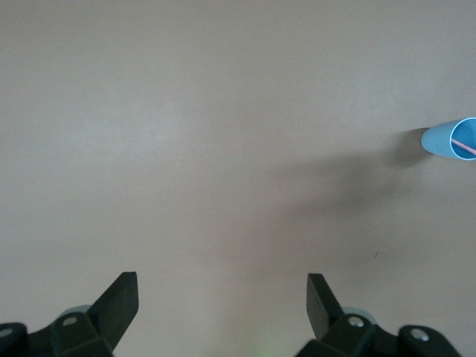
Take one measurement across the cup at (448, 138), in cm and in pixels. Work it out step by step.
Physical size ≈ 6.8 cm
Edges: (448, 122), (448, 157)
Size in the image = 157 − 122 = 35 px
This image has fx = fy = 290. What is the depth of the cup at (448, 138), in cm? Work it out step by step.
Depth = focal length × physical size ÷ size in the image = 290 × 6.8 ÷ 35 = 56.3 cm
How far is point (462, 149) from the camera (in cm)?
56.7
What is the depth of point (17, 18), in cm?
58.5
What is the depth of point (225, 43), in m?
0.59
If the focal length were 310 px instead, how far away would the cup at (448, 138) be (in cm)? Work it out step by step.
Depth = focal length × physical size ÷ size in the image = 310 × 6.8 ÷ 35 = 60.2 cm
